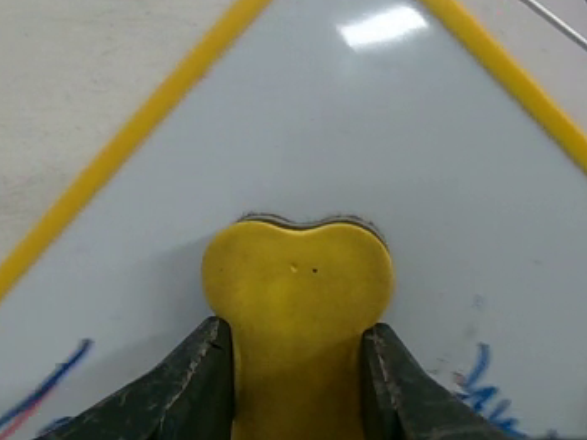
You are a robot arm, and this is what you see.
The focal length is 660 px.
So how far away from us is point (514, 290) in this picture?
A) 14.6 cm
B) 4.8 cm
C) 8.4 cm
A)
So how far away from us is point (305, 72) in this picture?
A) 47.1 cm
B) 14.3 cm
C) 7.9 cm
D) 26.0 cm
B)
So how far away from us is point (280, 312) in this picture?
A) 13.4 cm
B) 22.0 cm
A)
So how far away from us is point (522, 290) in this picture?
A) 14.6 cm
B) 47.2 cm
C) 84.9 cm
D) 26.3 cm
A)
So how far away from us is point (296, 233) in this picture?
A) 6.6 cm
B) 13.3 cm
B)
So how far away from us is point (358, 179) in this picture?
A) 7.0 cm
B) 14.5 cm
B)
